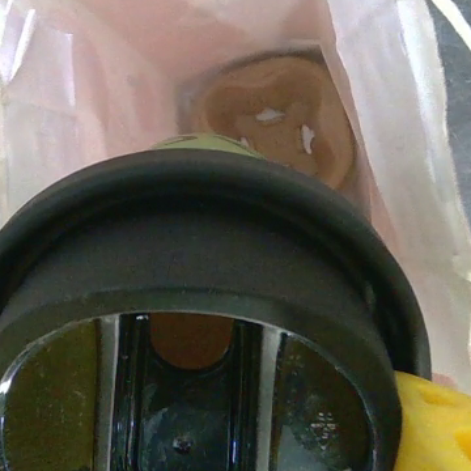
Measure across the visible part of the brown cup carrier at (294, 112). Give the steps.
Actual size ≈ 10.1 cm
Endpoints: (216, 78), (352, 137)
Apparent size = √((352 − 216)² + (137 − 78)²) = 148 px
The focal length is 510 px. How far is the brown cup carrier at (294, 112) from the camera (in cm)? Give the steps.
Depth = focal length × actual size ÷ apparent size = 510 × 10.1 ÷ 148 = 34.8 cm
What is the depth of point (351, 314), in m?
0.071
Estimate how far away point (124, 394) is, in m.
0.083
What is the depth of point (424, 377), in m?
0.090
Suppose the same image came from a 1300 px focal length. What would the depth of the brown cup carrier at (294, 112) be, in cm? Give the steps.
Depth = focal length × actual size ÷ apparent size = 1300 × 10.1 ÷ 148 = 88.7 cm
